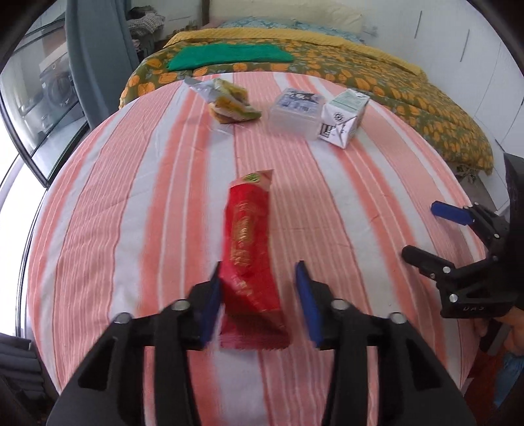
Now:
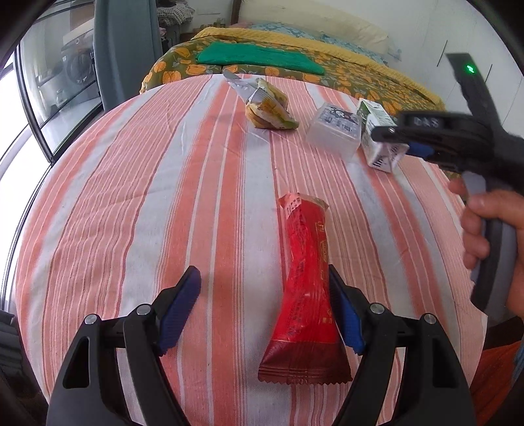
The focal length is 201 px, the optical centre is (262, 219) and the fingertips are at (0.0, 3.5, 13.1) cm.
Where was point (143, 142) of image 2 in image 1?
[123, 154]
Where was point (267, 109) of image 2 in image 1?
[223, 106]
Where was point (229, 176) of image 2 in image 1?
[196, 172]
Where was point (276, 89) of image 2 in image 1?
[233, 86]
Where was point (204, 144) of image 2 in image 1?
[175, 146]
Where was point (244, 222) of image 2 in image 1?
[209, 209]
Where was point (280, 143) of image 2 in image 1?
[242, 134]
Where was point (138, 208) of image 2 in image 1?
[122, 211]
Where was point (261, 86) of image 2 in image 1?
[216, 86]
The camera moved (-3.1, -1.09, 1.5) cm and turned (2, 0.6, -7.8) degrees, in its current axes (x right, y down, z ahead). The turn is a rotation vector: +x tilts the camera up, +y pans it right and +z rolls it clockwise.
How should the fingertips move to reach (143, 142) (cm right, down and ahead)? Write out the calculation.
Match in image 1: (123, 154)
Lens distortion: too large to triangulate
Estimated depth ≈ 18.4 cm
Right of the camera ≈ -13.2 cm
Down from the camera ≈ -8.6 cm
From the fingertips = (right, down, depth) − fingertips = (-13.2, -8.6, 18.4) − (0.0, 3.5, 13.1) = (-13.2, -12.1, 5.3) cm
Between the fingers? no
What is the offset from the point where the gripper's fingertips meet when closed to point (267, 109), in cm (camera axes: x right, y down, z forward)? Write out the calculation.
Match in image 1: (223, 106)
Lens distortion: too large to triangulate
Estimated depth ≈ 17.4 cm
Right of the camera ≈ 0.5 cm
Down from the camera ≈ -10.6 cm
From the fingertips = (right, down, depth) − fingertips = (0.5, -10.6, 17.4) − (0.0, 3.5, 13.1) = (0.5, -14.1, 4.3) cm
Between the fingers? no
